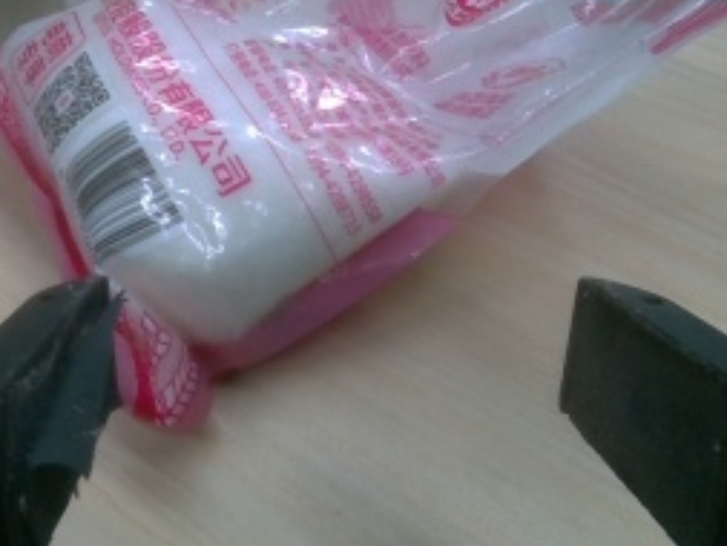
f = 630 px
How far away does the sugar bag @ column 277, row 107 sit from the point where this was shot? In cm, please.
13.9 centimetres
Point column 308, row 449 — depth? In cm, please.
14.9 centimetres
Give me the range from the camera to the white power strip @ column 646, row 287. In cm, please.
not in the image
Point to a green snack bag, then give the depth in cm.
not found
Looking at this photo, what's the depth of point column 331, row 99? In cm, please.
14.6 centimetres
